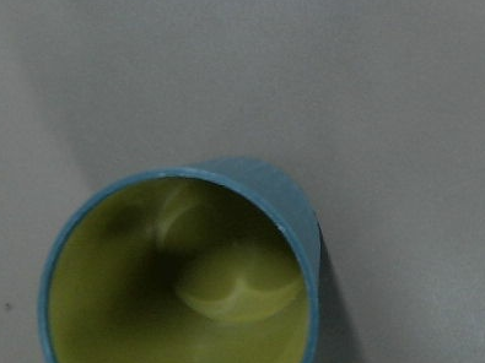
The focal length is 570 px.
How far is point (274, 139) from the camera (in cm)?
25.7
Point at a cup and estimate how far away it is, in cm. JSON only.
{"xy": [181, 282], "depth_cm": 25.6}
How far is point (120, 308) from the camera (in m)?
0.209
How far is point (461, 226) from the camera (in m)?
0.245
